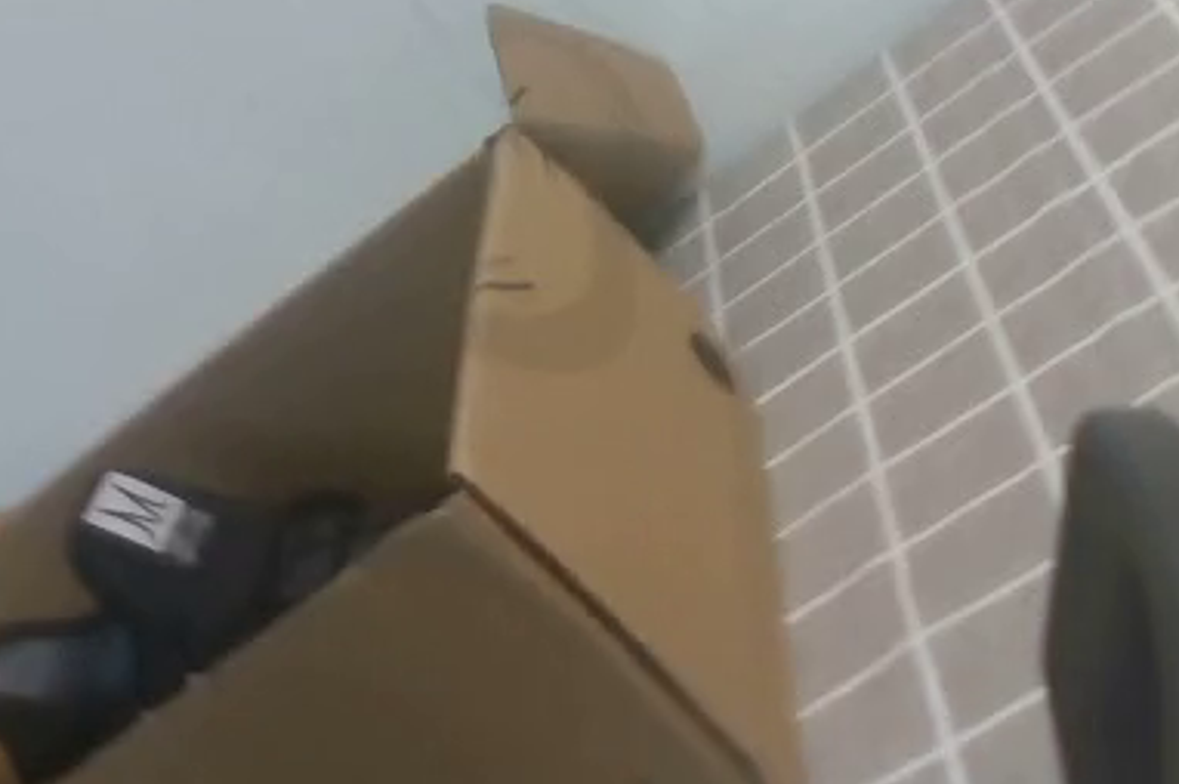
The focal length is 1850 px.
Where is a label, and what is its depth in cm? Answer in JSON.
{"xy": [134, 510], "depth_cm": 61.0}
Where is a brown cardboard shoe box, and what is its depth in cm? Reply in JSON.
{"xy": [532, 711], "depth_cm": 43.2}
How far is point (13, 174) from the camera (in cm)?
81.2
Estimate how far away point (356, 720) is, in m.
0.434
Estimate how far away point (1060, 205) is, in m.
0.580
